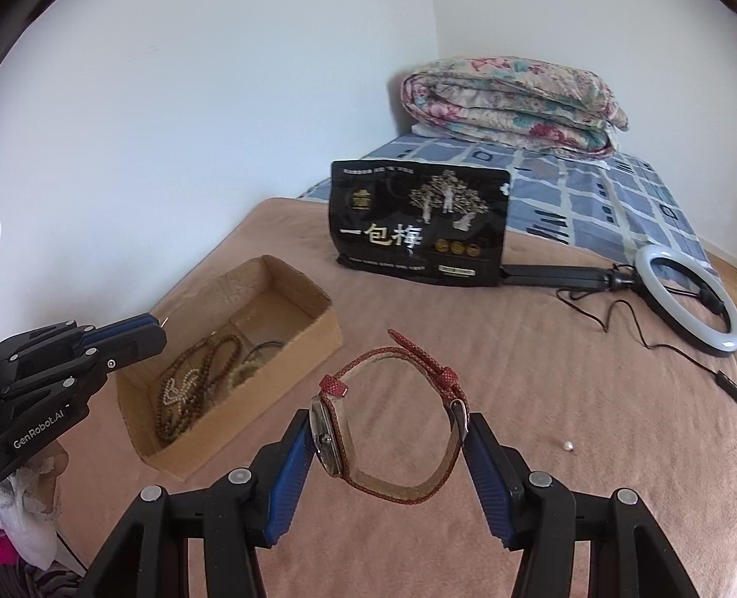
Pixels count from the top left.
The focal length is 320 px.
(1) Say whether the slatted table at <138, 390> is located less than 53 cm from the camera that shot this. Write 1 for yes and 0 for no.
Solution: Slatted table not found
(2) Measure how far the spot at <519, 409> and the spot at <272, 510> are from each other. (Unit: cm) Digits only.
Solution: 27
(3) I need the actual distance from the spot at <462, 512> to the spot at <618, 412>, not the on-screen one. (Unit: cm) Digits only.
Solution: 19
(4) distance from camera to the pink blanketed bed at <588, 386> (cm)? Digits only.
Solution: 27
